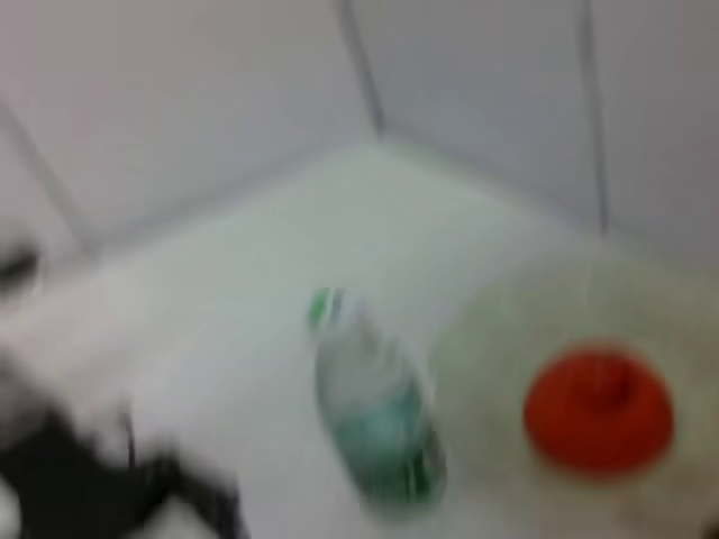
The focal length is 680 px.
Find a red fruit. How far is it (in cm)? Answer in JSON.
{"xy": [598, 411], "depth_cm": 38.7}
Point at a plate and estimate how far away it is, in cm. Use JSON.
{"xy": [504, 337], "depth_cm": 49.1}
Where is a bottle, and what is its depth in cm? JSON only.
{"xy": [375, 428], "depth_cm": 35.4}
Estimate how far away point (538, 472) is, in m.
0.42
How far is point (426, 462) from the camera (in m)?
0.38
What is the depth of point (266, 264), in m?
0.68
